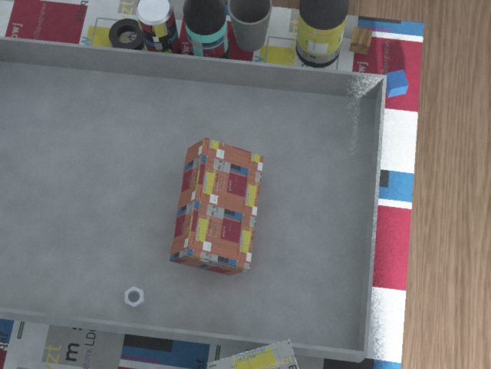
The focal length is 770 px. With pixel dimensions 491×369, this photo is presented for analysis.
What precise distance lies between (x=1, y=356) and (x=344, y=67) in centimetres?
65.9

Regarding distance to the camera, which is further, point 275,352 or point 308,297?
point 308,297

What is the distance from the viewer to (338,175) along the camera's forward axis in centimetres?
114.2

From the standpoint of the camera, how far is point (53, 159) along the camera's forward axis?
1158 millimetres

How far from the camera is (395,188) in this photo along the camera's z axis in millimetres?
1136

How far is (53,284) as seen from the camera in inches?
43.12

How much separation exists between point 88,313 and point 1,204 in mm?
212

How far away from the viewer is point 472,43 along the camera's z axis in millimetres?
1926

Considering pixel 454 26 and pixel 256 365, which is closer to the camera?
pixel 256 365

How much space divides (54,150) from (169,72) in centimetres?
20.8

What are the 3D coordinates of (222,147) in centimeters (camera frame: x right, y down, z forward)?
(-3.2, -5.1, 106.9)

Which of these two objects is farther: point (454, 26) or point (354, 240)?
point (454, 26)

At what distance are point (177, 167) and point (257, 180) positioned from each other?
13.7 centimetres

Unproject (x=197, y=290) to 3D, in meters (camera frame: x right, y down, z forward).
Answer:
(-0.068, 0.148, 1.089)

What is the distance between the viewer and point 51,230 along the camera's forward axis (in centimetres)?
112.2

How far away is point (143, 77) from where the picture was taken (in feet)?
3.941

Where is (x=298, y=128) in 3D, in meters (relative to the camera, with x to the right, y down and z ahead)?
(0.079, -0.084, 1.168)

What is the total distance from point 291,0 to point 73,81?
0.920 metres

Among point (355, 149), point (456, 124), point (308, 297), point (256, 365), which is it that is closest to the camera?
point (256, 365)

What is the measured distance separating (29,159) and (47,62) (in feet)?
0.517

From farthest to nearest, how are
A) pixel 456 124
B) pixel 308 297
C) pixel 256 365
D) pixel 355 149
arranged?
pixel 456 124 > pixel 355 149 > pixel 308 297 > pixel 256 365

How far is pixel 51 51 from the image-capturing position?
45.81 inches

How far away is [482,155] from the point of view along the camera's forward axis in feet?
5.992
